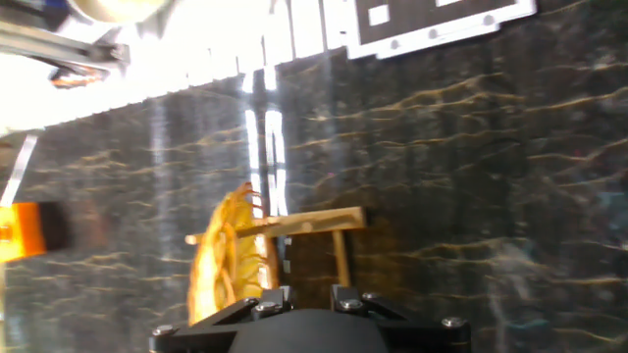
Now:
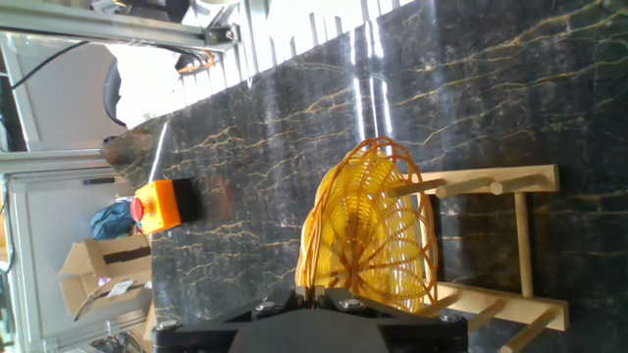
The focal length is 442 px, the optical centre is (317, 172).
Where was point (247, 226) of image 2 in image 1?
[124, 259]
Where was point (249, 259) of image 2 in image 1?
[125, 294]
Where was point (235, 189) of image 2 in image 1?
[111, 217]
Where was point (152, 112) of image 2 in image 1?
[13, 126]
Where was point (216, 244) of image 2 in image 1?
[85, 276]
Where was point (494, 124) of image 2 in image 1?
[376, 175]
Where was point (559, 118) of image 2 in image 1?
[429, 176]
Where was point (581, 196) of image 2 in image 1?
[446, 245]
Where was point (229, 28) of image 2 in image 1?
[116, 47]
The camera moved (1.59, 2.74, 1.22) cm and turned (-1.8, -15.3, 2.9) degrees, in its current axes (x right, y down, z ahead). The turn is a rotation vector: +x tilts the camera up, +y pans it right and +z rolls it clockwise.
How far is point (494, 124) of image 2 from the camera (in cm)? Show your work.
In image 1: (376, 175)
Lens distortion: small
Corrected for the turn = (376, 175) rotated by (1.8, 15.3, -2.9) degrees = (503, 154)
Shift in y = 154 − 124 = 30 px
Pixels from centre = 154 − 172 = -18 px
Depth = (focal length × move down − pixels from centre × move ahead) ÷ shift = (442 × 2.74 − (-18) × 1.22) ÷ 30 = (1211.08 − (-21.96)) ÷ 30 = 1233.04 ÷ 30 = 41.1 cm
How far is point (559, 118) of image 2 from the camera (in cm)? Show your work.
In image 1: (429, 176)
Lens distortion: small
Corrected for the turn = (429, 176) rotated by (1.8, 15.3, -2.9) degrees = (567, 152)
Shift in y = 152 − 118 = 34 px
Pixels from centre = 152 − 172 = -20 px
Depth = (focal length × move down − pixels from centre × move ahead) ÷ shift = (442 × 2.74 − (-20) × 1.22) ÷ 34 = (1211.08 − (-24.4)) ÷ 34 = 1235.48 ÷ 34 = 36.3 cm
